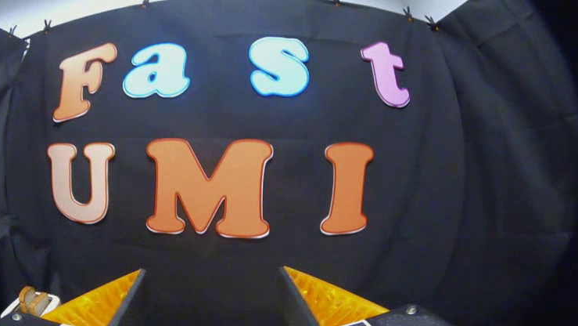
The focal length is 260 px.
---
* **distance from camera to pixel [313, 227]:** 73.2cm.
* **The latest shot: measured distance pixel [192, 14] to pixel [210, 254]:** 98.9cm.
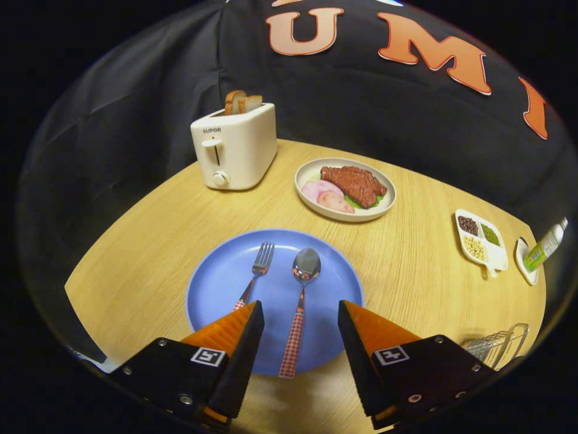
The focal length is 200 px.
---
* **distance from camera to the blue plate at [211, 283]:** 23.2cm.
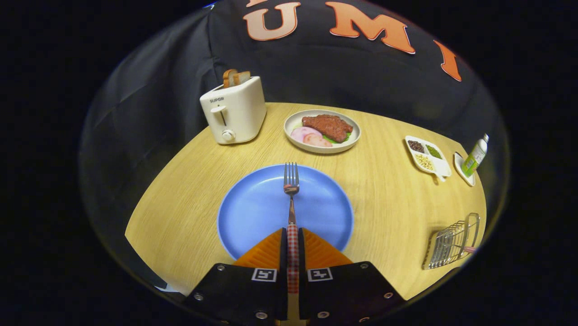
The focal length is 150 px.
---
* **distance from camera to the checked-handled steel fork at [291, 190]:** 21.0cm.
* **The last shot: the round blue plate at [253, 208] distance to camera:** 23.8cm.
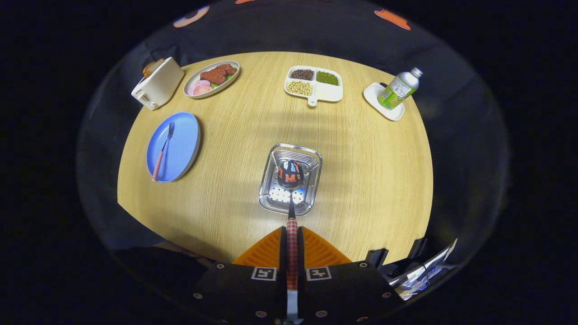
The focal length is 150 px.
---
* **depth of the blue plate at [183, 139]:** 30.4cm.
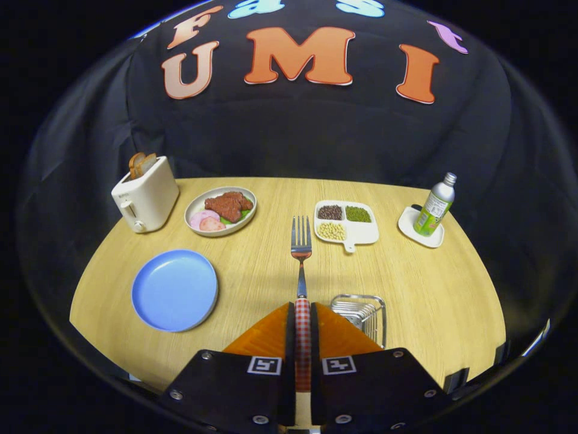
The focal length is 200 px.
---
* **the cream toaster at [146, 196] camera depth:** 41.2cm.
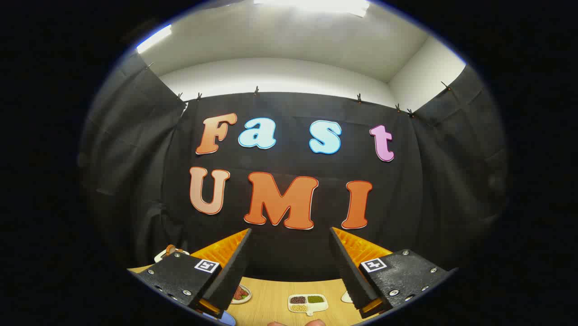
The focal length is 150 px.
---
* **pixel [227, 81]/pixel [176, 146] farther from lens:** Pixel [227, 81].
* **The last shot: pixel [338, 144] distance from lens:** 85.0cm.
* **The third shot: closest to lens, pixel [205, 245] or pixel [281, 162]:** Pixel [205, 245].
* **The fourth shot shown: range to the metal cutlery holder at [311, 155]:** 30.2cm.
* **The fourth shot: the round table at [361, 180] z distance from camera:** 29.7cm.
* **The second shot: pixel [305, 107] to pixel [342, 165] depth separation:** 18.0cm.
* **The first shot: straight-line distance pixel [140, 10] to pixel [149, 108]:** 56.6cm.
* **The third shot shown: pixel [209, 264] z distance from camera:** 16.6cm.
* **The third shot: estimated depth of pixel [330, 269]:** 6.4cm.
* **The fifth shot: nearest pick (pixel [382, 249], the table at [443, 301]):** The table at [443, 301].
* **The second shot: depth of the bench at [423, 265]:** 25.3cm.
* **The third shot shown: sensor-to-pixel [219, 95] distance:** 26.1cm.
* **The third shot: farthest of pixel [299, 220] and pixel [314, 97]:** Pixel [314, 97].
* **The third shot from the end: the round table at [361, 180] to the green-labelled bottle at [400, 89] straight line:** 29.7cm.
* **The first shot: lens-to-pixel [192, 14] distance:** 78.4cm.
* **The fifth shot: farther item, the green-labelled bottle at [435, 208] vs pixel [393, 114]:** Pixel [393, 114].
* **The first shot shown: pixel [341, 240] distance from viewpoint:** 74.4cm.
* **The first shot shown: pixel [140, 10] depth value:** 75.9cm.
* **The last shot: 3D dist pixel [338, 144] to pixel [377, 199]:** 44.5cm.
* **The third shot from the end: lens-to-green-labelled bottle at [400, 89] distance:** 24.9cm.
